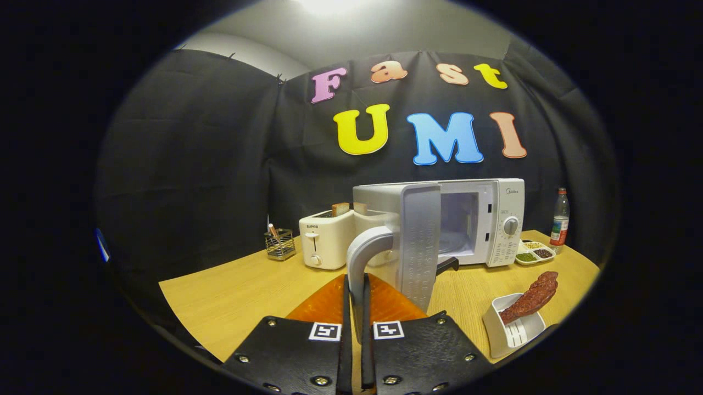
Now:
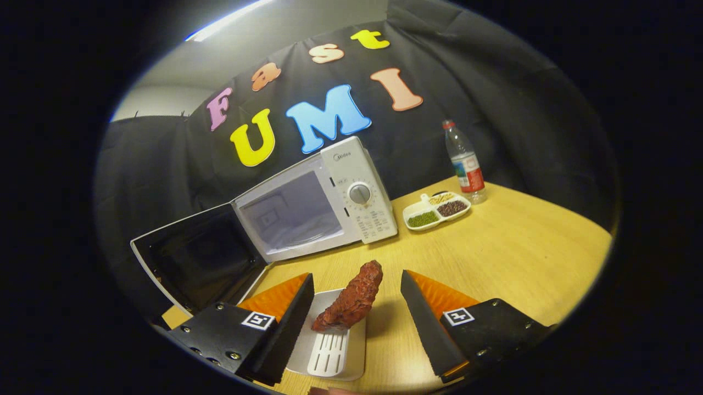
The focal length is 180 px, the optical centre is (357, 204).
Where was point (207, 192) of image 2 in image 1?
[283, 160]
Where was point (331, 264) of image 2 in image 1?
[457, 281]
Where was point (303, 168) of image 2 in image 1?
[468, 187]
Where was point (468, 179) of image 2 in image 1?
[559, 235]
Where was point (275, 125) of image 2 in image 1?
[390, 124]
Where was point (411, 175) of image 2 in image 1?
hidden
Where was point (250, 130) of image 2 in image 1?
[360, 118]
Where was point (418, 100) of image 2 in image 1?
[524, 152]
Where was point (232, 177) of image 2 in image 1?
[321, 156]
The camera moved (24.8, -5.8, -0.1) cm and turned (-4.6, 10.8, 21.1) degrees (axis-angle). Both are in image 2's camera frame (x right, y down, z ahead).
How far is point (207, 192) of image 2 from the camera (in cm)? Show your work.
Same point in image 1: (283, 160)
Lens distortion: too large to triangulate
Depth by eye ≈ 83.2 cm
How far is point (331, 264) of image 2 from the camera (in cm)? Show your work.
Same point in image 1: (457, 281)
Lens distortion: too large to triangulate
Depth by eye ≈ 35.0 cm
